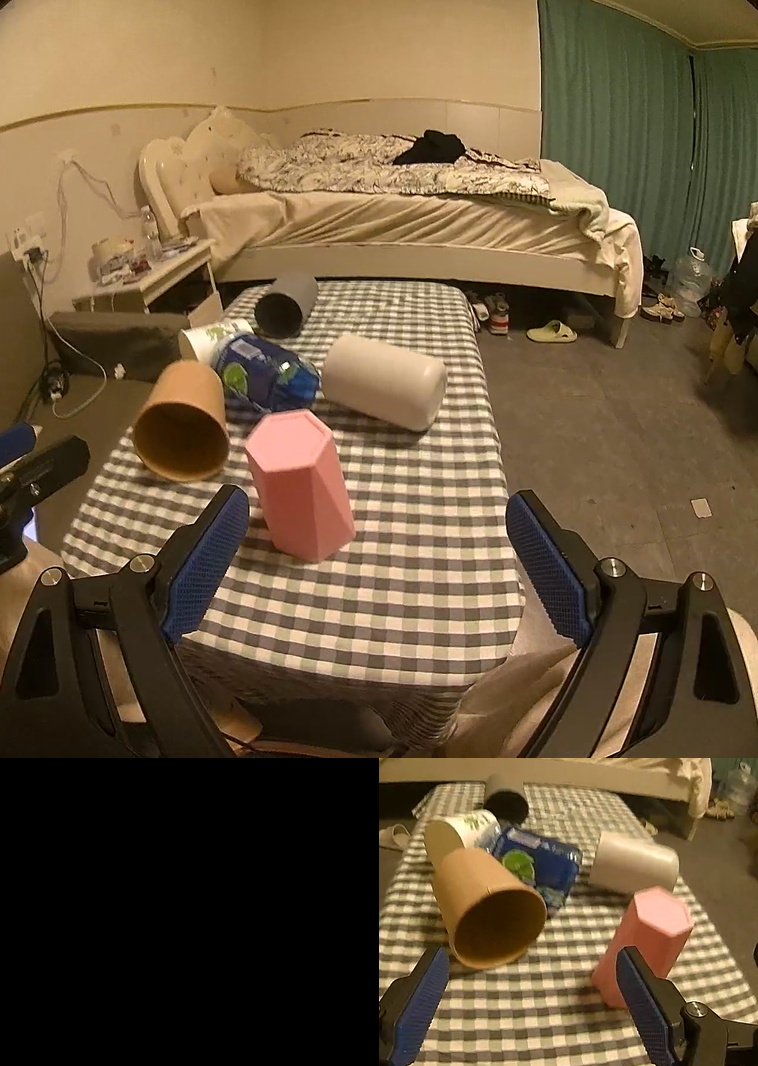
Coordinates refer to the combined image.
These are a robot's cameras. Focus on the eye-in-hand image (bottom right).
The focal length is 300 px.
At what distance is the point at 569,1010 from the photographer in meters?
0.245

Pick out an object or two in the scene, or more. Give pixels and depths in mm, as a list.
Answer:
- worktop (542,1032): 225 mm

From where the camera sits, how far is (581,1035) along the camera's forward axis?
9.02 inches

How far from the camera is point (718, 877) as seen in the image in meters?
1.442

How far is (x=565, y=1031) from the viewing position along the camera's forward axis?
0.752 ft

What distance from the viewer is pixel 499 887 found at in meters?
0.214

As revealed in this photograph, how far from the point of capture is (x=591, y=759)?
1249 mm

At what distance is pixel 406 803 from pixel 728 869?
5.972 ft

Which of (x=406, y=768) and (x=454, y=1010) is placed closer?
(x=454, y=1010)

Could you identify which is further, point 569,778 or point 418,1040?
point 569,778

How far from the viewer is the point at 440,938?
0.269m

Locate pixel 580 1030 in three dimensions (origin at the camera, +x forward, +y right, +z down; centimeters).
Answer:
(23.3, 1.2, 9.7)

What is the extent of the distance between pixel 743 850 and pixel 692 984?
1.898 metres

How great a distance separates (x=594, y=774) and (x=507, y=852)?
3.751 ft

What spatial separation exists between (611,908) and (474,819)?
19.3 cm

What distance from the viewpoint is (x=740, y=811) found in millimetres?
2215

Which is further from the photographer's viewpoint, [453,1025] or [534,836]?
[534,836]

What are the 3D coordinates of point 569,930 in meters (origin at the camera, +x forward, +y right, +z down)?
(0.312, 0.001, 0.019)
